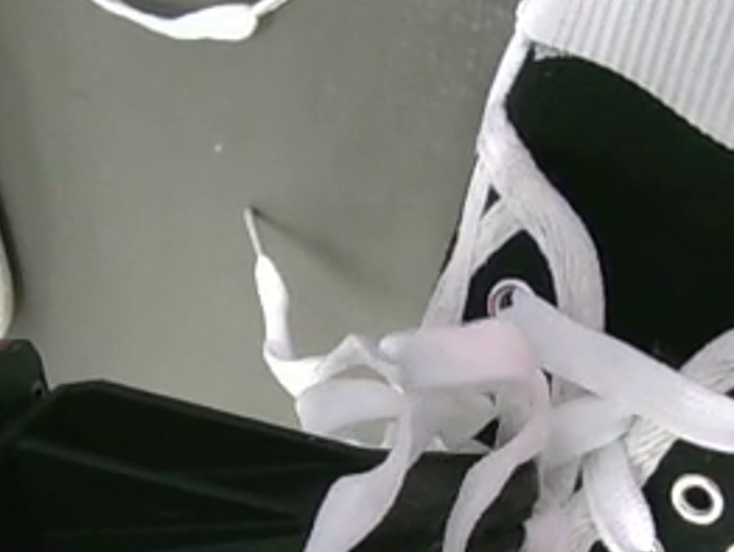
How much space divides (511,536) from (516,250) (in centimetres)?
4.4

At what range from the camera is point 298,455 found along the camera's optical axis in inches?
7.04

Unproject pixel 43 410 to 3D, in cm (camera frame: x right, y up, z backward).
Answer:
(-5.1, -2.1, -17.4)

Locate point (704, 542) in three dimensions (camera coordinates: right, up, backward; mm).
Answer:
(53, -41, -165)

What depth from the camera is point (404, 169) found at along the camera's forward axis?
252mm

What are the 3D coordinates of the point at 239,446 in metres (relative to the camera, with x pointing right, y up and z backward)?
(-0.021, -0.028, -0.179)

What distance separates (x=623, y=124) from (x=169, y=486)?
0.084 metres

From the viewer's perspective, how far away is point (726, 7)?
0.146 m

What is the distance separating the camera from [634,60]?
0.157m

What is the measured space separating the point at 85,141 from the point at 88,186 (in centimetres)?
1.5

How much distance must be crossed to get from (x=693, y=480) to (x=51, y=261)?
276 mm

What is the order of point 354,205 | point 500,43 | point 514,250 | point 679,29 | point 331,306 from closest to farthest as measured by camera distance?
point 679,29
point 514,250
point 500,43
point 354,205
point 331,306

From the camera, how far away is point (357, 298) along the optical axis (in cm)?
28.1

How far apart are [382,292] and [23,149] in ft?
0.510

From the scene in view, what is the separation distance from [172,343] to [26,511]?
0.192 meters

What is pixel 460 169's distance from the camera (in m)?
0.241

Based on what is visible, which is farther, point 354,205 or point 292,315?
point 292,315

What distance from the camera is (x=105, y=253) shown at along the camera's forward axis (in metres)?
0.359

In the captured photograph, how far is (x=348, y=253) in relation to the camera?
0.277 metres

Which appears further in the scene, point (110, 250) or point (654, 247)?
point (110, 250)

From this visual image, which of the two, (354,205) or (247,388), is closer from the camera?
(354,205)

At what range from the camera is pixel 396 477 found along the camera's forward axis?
0.511 feet

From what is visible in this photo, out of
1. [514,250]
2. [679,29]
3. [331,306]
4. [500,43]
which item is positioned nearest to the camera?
[679,29]
